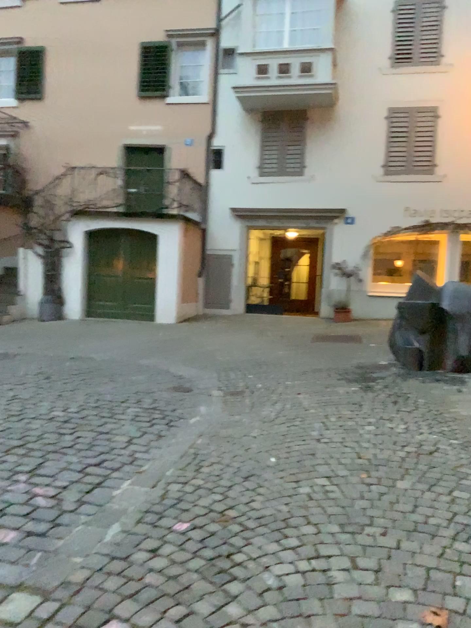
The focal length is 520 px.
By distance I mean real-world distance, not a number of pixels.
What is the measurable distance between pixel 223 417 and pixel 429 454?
5.75ft

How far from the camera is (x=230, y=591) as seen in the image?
2104 millimetres

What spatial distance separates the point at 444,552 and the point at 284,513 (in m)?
0.80

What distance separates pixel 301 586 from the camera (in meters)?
2.14

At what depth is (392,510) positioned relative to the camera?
284 cm

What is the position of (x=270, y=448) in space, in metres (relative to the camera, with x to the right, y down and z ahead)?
(0.26, 1.04, 3.83)

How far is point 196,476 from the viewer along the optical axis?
10.9 ft

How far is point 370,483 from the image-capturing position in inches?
126

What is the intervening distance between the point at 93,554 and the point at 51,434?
1.77 meters

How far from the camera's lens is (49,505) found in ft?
9.36

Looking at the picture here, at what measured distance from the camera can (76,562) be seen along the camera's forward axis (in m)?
2.32

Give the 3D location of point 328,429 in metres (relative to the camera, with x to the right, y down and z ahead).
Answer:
(0.77, 1.00, 4.28)

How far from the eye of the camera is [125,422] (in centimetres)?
440

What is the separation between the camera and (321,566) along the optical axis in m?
2.28

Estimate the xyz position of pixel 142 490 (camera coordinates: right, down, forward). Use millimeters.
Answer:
(-540, 1075, 3070)
